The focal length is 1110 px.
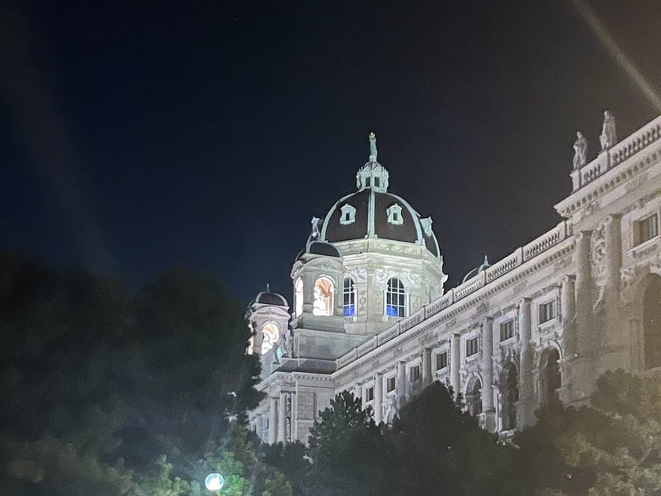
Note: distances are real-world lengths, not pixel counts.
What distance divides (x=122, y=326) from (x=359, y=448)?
471 inches

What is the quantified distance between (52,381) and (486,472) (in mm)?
13805

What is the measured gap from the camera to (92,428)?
31107 mm

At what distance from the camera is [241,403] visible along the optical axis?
3804cm

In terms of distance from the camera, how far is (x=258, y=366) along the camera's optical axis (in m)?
40.3

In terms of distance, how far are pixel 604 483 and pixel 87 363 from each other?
15207mm

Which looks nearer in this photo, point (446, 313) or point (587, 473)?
point (587, 473)

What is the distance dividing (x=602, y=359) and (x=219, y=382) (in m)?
14.3

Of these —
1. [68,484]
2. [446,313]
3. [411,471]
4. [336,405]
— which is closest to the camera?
[68,484]

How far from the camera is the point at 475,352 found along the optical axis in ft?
200

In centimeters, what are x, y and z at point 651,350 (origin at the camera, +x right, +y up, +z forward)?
(1142, -365, 3899)

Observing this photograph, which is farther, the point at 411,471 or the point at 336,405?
the point at 336,405

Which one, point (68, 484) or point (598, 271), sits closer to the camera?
point (68, 484)

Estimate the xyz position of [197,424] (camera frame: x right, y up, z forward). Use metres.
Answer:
(-4.27, -5.69, 35.87)

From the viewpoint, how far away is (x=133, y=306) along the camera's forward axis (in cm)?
3539

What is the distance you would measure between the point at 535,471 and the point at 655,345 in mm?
7519

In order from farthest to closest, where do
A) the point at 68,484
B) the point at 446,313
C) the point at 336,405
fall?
the point at 446,313 → the point at 336,405 → the point at 68,484

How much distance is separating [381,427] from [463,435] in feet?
23.1

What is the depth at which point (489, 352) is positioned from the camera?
58849 millimetres

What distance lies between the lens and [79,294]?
3322 cm

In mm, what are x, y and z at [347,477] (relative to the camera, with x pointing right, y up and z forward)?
(645, -8488, 40947)

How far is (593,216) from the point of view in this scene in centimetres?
4313

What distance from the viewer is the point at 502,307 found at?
190 ft
